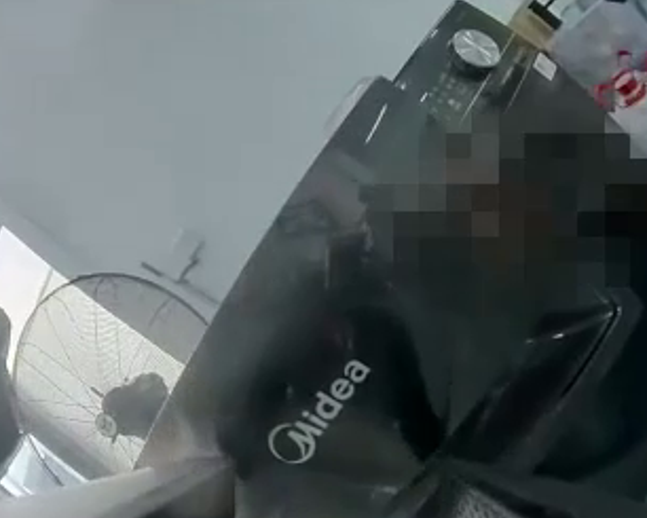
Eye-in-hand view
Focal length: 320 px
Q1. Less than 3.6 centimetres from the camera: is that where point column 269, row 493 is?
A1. No

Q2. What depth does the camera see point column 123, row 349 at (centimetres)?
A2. 97.2 centimetres

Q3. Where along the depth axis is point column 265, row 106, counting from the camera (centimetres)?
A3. 114.6 centimetres

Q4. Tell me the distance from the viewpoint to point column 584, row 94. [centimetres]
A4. 37.0 centimetres

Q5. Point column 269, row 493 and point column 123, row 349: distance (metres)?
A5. 1.137 metres

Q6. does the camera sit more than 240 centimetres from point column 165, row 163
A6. No

